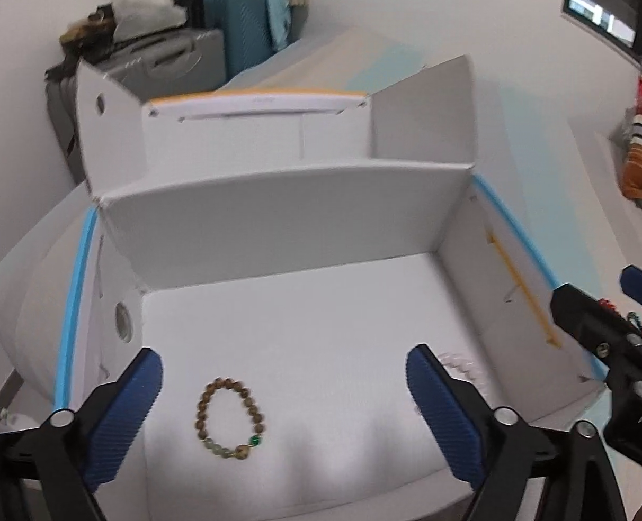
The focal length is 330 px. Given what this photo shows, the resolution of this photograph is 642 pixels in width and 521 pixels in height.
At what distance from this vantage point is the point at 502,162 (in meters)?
0.603

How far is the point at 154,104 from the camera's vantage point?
14.80 inches

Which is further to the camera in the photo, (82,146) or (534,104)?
(534,104)

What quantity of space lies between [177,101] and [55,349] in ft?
1.169

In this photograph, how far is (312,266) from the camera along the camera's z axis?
33.1 cm

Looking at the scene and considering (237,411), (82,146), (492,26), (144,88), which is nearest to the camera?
(82,146)

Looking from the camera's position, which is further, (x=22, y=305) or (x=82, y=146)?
(x=22, y=305)

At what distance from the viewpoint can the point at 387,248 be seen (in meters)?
0.344

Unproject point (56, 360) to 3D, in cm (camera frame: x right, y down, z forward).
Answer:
(-26.3, 10.2, 23.7)

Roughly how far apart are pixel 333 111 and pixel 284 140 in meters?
0.091

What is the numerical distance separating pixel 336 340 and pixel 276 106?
1.099 feet

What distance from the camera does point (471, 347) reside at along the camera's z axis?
29.5cm

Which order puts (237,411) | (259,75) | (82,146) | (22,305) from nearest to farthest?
1. (82,146)
2. (237,411)
3. (22,305)
4. (259,75)

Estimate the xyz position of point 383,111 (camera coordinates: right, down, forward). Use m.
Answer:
(0.098, -0.222, 0.446)

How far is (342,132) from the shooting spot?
47.0 centimetres

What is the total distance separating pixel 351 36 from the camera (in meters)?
1.001

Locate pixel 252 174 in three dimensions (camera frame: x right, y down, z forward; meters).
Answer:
(-0.049, -0.064, 0.230)

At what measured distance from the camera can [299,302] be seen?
0.307 meters

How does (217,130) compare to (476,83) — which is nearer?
(217,130)

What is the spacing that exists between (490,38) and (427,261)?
1084mm

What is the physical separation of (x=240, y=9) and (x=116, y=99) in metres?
0.720

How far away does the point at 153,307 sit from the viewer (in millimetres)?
280

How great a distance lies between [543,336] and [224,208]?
28.2 cm
